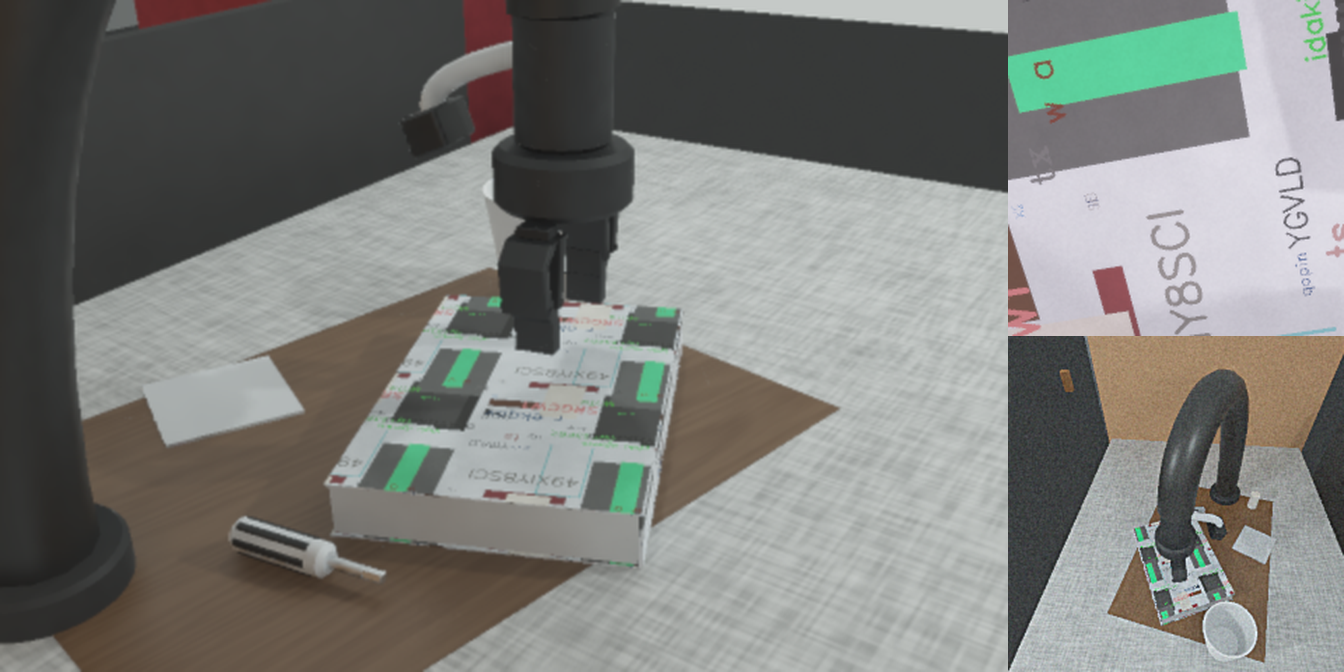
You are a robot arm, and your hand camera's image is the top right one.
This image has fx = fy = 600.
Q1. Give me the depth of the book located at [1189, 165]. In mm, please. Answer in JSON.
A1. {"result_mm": 132}

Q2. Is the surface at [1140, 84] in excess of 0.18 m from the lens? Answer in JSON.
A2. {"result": false}

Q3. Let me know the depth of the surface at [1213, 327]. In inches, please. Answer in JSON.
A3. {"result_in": 5.6}

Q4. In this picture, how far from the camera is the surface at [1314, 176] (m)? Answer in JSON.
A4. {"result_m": 0.130}

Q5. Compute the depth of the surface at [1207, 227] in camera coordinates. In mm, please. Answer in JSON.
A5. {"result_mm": 136}

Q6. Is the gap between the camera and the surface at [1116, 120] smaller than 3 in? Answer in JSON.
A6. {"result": false}

